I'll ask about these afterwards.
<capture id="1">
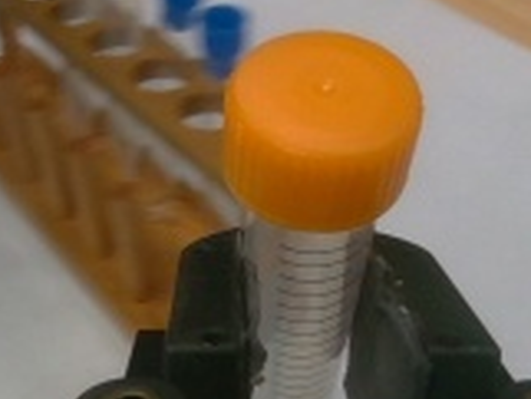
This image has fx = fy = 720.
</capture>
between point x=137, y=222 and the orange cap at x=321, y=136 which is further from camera point x=137, y=222
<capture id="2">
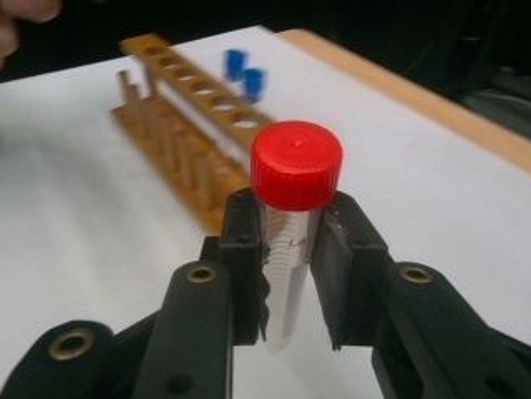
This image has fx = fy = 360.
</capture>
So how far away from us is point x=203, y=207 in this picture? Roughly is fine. roughly 30 centimetres
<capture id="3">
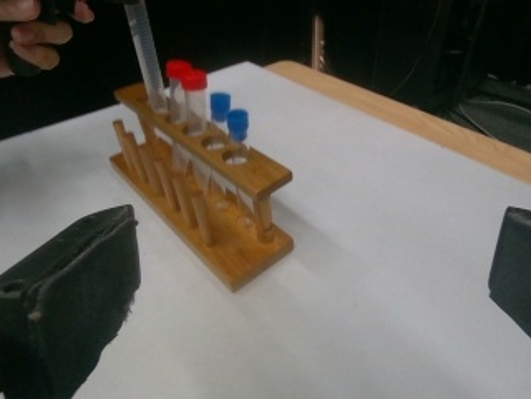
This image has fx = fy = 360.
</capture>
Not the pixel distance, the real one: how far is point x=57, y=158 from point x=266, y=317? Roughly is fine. roughly 35 centimetres
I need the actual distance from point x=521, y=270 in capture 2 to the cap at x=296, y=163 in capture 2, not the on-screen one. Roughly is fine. roughly 30 centimetres
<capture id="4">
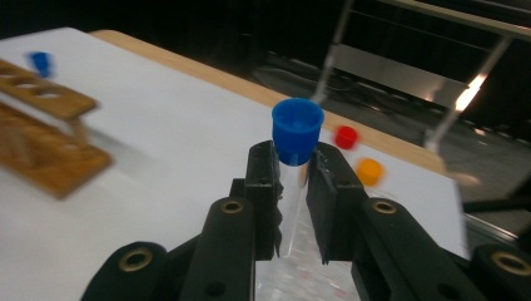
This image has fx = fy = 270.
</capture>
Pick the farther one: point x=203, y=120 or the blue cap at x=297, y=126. point x=203, y=120
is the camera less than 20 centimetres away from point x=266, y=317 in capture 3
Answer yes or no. no
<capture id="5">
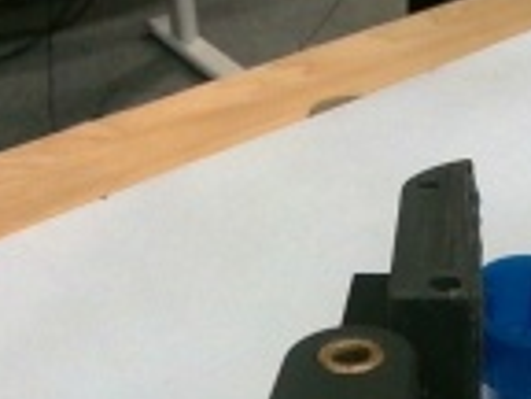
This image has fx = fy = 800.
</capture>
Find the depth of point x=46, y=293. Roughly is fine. roughly 32 centimetres
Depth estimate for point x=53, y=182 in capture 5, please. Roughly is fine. roughly 42 centimetres
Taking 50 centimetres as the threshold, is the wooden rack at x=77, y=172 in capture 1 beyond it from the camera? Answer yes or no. no
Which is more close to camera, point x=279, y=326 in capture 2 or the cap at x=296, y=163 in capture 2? the cap at x=296, y=163 in capture 2
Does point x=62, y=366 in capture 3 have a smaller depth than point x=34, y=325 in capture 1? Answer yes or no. yes
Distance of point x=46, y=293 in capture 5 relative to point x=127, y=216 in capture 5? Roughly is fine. roughly 5 centimetres
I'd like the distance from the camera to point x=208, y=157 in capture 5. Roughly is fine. roughly 40 centimetres
